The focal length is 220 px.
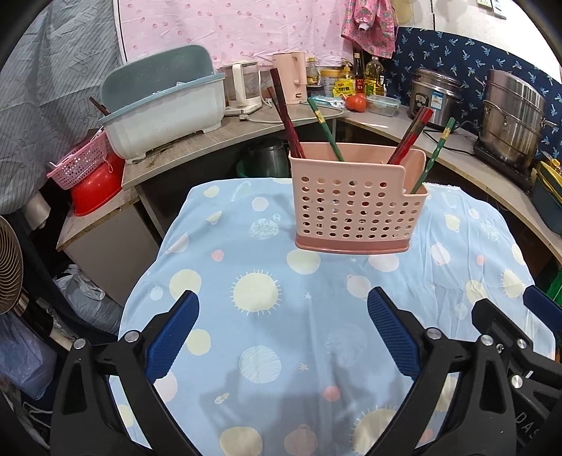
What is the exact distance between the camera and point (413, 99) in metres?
0.690

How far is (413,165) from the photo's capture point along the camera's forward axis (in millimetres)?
261

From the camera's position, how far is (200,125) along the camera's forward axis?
0.583 meters

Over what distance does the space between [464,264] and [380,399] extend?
0.832 feet

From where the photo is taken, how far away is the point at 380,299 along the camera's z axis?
3.83 inches

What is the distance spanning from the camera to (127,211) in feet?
1.716

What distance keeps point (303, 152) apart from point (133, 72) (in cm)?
67.5

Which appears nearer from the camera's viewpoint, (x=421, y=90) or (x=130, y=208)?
(x=130, y=208)

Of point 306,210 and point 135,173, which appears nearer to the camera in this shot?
point 306,210

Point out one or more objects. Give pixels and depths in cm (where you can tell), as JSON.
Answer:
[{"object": "pink basket", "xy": [79, 165]}, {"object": "blue-white dish tub", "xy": [165, 105], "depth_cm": 46.5}, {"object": "blue patterned tablecloth", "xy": [281, 350], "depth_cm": 21.9}, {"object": "pink perforated utensil holder", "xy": [356, 207], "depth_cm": 25.9}]

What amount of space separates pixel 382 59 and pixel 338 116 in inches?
30.10

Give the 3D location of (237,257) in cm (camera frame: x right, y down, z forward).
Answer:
(-6.7, 4.5, 32.2)

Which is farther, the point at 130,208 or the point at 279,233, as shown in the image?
the point at 130,208

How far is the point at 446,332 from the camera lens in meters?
0.197

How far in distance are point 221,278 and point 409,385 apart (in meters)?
0.287

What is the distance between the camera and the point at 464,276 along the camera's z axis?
0.244 metres

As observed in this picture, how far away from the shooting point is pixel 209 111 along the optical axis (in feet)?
1.839

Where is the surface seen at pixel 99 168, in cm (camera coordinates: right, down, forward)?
(-60.8, -19.9, 51.1)
